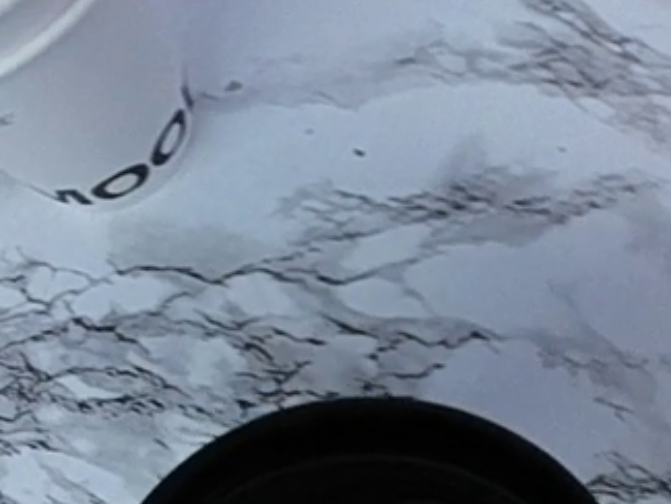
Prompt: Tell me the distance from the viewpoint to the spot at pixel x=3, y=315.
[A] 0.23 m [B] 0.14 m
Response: A

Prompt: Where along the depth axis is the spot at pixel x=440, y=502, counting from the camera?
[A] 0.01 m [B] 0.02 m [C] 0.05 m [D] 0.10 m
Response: D

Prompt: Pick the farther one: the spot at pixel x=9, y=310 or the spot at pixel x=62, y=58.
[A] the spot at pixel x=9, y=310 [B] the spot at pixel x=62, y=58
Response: A

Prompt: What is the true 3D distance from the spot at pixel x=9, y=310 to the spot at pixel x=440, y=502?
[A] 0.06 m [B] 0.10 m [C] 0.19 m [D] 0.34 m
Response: C

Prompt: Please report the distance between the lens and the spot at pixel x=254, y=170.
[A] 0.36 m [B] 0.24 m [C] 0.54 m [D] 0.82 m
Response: B

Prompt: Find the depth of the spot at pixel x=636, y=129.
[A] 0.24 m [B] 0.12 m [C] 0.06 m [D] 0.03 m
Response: A

